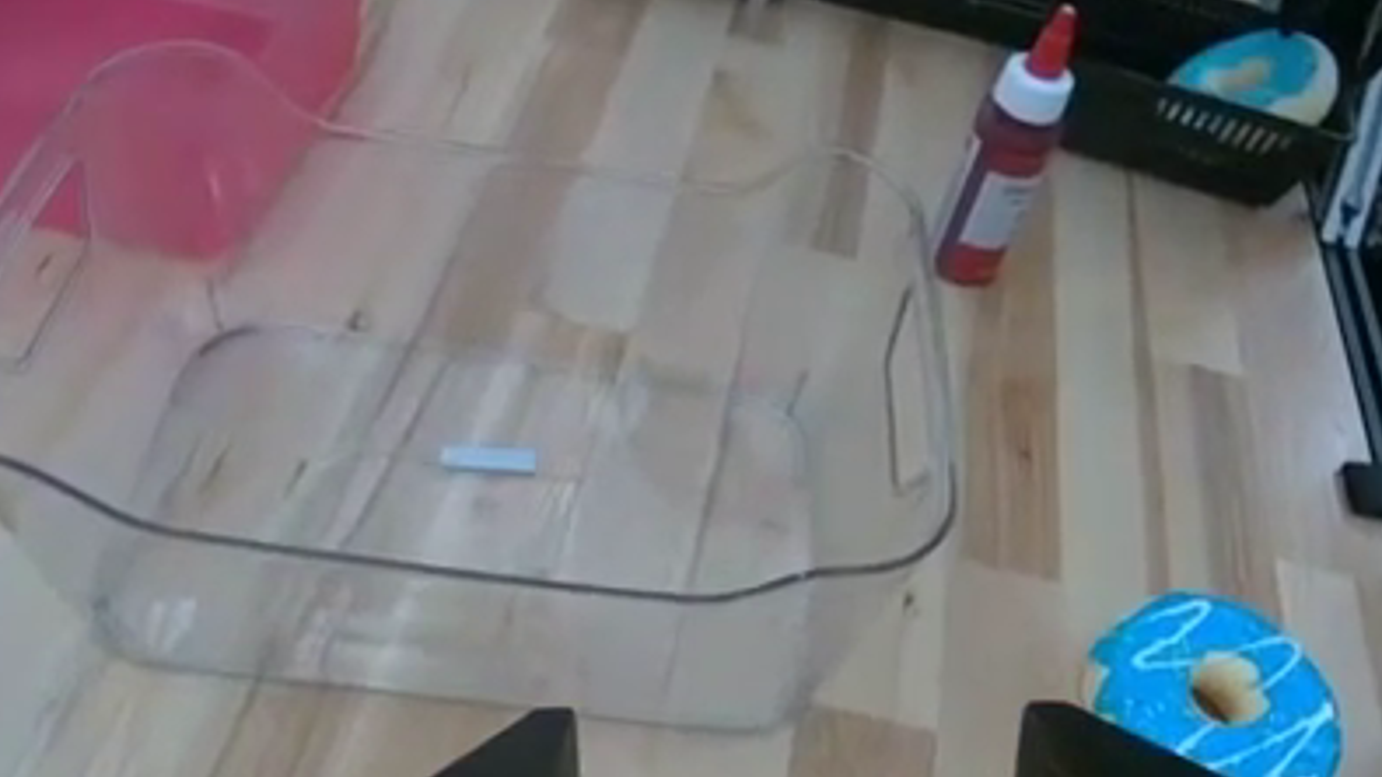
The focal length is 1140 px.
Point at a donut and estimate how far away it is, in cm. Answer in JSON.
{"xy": [1205, 680], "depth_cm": 37.3}
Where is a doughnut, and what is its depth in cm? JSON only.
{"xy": [1268, 71], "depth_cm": 56.7}
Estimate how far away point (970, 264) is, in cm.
49.8
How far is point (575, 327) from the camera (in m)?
0.452
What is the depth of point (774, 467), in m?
0.428
